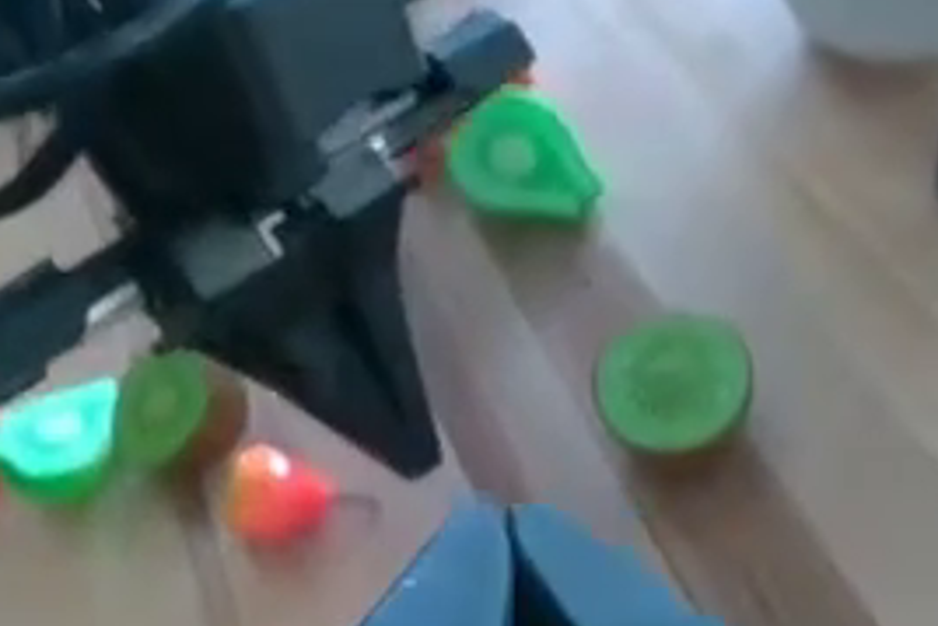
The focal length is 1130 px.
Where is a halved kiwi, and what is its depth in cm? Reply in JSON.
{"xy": [673, 382], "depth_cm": 34.6}
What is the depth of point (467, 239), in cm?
44.3
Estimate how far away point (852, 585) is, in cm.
32.9
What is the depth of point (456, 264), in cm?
43.8
